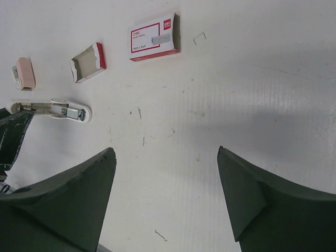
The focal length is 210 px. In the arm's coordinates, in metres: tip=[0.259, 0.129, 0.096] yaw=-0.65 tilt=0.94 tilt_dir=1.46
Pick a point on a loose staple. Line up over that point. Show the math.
Loose staple: pixel (199, 38)
Going straight down, the gripper lands at: (211, 137)
Gap right in the image ≈ -0.015 m
Gap up in the image ≈ 0.102 m
Image right, in the arm's axes = (cos(yaw), sin(yaw)) = (cos(-0.65), sin(-0.65)) = (0.796, -0.605)
Image up, in the arm's axes = (-sin(yaw), cos(yaw)) = (0.605, 0.796)
Move = gap right × image right + gap up × image up = -0.015 × (0.796, -0.605) + 0.102 × (0.605, 0.796) = (0.050, 0.090) m
Target = tip + move = (0.259, 0.129) + (0.050, 0.090) = (0.309, 0.219) m
Distance to move = √(0.050² + 0.090²) = 0.103 m
Lined up to begin with (within 0.02 m)? 0.103 ≥ 0.02, so no
